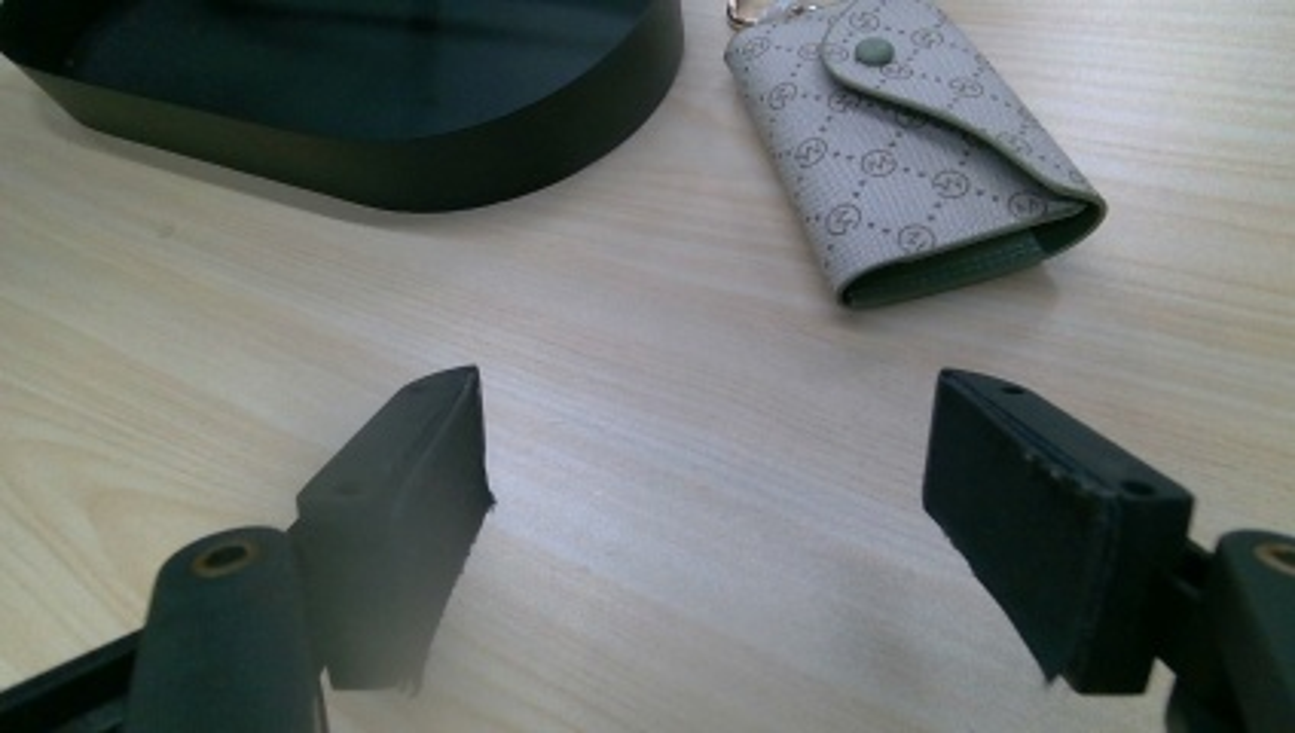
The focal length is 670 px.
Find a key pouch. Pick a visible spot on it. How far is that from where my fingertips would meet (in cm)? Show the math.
Where the fingertips would meet: at (698, 417), depth ≈ 11.2 cm
Key pouch: at (936, 190), depth ≈ 15.8 cm
Forward = object depth − fingertip depth = 15.8 − 11.2 = 4.6 cm
Right of the fingertips ≈ 6.1 cm
Down from the fingertips ≈ -5.1 cm
Total distance = √(forward² + right² + down²) = √(4.6² + 6.1² + (-5.1)²) = 9.2 cm
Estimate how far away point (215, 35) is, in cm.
28.7
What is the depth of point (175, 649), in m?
0.052
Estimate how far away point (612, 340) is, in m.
0.174
